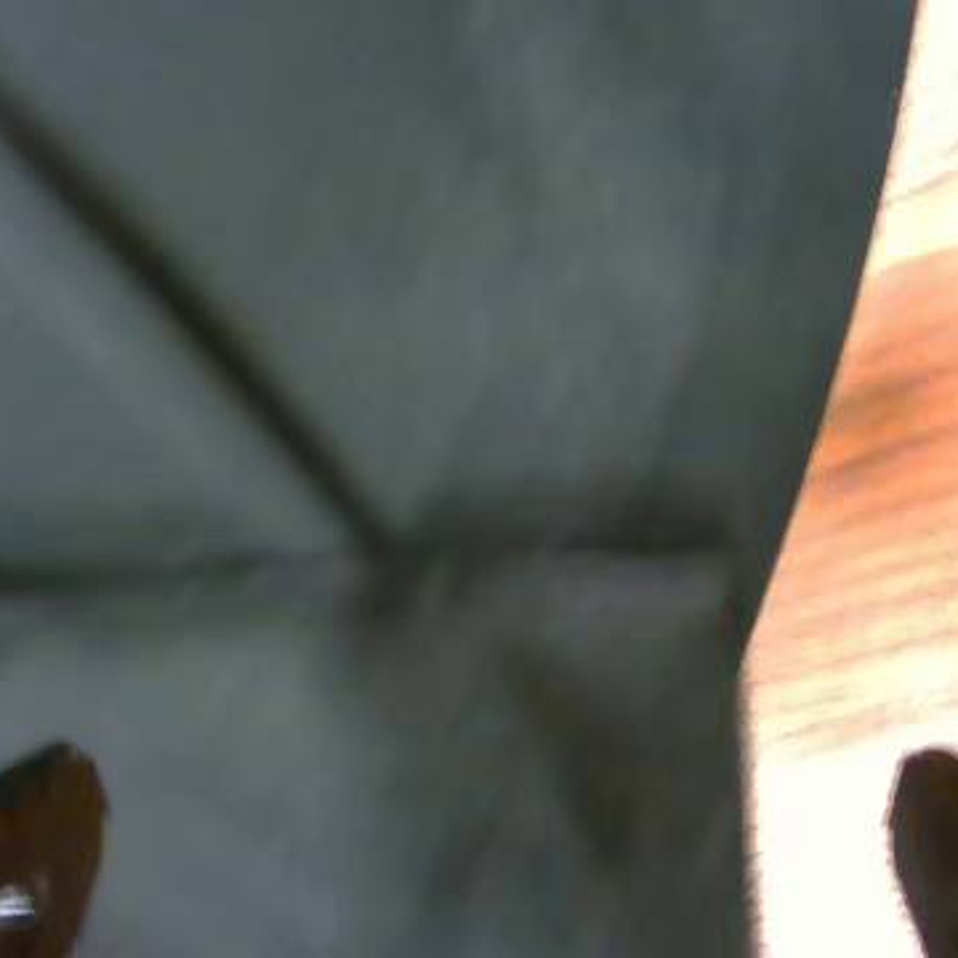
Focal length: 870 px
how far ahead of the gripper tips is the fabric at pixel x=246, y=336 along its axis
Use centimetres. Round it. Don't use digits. nine centimetres
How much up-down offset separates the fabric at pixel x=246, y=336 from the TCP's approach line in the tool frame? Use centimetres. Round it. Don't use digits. up three centimetres
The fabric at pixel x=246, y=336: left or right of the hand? left
